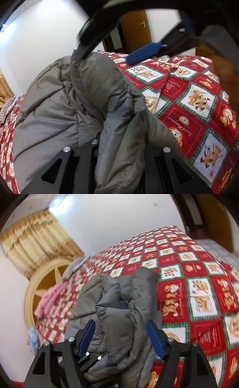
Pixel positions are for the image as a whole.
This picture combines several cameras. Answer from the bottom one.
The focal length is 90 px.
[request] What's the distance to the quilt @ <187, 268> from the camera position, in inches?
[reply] approx. 10.3 inches
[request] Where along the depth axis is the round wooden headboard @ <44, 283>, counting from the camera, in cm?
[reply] approx. 120.1 centimetres
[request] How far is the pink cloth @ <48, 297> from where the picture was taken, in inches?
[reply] approx. 33.9 inches
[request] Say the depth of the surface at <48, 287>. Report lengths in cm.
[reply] approx. 126.4 centimetres
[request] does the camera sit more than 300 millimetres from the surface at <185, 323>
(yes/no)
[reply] no
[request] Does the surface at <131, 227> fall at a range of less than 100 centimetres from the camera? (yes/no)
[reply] no
